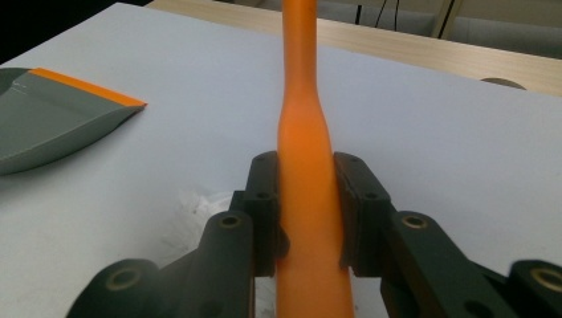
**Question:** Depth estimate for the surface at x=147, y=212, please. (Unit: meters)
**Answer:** 0.207

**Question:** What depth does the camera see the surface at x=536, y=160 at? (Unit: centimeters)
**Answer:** 21.0

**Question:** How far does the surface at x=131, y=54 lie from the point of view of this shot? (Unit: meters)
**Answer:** 0.352

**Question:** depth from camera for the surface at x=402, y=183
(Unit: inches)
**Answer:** 8.1

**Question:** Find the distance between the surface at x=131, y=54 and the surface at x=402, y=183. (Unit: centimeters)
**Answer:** 33.9

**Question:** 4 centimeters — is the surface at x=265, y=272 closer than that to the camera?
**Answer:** No.

